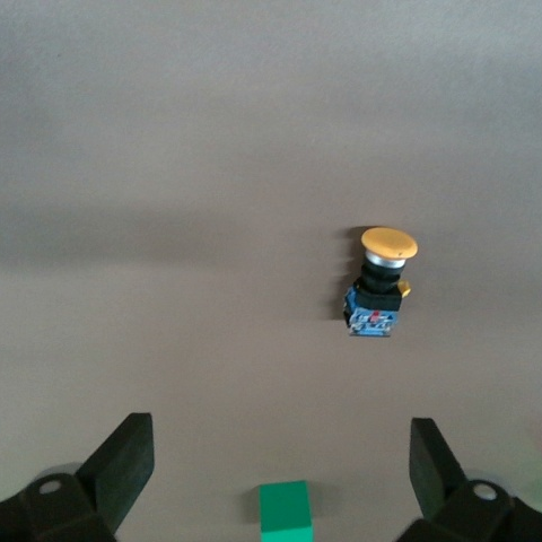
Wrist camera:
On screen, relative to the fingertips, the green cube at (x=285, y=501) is lower.
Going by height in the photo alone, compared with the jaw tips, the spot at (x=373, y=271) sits higher.
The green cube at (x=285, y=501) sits 305 millimetres from the gripper's fingertips.
